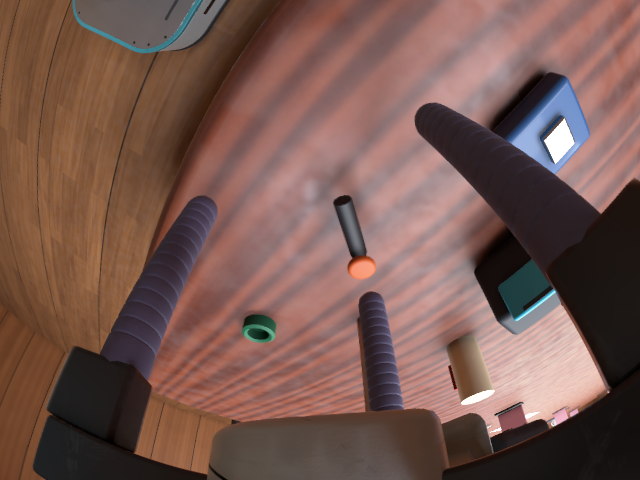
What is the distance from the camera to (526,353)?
0.51 m

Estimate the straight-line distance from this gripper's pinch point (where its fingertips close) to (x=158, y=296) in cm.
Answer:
9.1

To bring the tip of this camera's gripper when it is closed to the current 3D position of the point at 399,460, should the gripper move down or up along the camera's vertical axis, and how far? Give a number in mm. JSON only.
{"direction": "down", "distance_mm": 44}

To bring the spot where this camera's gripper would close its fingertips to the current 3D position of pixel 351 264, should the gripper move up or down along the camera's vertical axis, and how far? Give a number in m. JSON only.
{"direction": "down", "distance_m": 0.034}

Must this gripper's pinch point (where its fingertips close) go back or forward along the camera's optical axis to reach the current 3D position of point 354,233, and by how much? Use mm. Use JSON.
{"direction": "forward", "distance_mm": 93}

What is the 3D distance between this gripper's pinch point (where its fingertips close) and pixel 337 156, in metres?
0.11

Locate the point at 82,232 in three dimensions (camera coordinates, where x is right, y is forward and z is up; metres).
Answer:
(-1.442, 1.244, 0.046)

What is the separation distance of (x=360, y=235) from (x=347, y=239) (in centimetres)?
1.2

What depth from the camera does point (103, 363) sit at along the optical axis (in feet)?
0.18

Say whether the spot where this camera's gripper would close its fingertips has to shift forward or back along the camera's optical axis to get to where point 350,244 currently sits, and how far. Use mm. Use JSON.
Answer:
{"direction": "forward", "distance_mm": 102}

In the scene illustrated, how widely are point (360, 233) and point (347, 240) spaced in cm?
1.3

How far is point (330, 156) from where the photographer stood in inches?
9.12

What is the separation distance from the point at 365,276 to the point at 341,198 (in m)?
0.08

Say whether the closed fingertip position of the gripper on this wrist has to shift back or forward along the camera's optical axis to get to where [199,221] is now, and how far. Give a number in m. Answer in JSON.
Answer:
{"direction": "back", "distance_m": 0.028}

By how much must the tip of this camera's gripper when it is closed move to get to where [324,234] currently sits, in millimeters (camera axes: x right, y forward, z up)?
(-2, 144, -7)

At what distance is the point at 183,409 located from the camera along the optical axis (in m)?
3.30

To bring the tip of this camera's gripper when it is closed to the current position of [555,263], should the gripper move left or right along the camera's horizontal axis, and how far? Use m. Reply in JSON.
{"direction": "right", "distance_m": 0.031}

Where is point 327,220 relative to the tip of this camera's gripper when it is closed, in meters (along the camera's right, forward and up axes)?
(0.000, 0.133, 0.007)

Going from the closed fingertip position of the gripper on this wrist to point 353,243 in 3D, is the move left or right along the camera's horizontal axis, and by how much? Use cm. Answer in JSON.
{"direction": "right", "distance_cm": 2.2}

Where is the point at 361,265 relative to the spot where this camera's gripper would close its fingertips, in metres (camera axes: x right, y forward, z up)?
(0.030, 0.102, -0.035)
